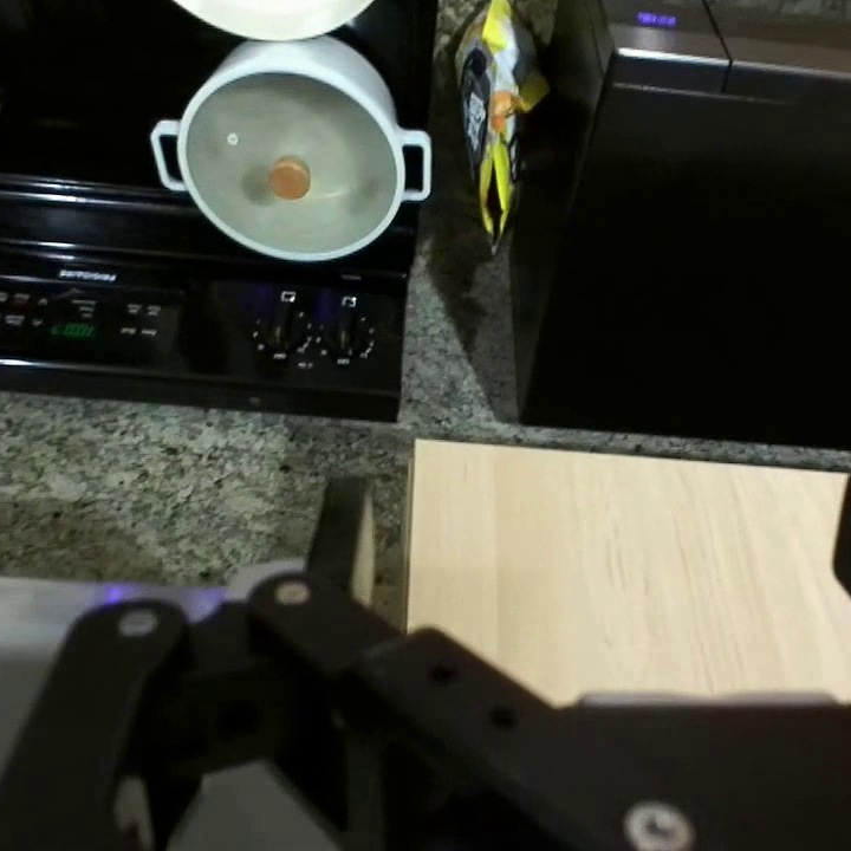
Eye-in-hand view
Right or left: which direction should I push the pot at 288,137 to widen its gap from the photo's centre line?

left

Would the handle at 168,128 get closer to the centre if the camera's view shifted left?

yes

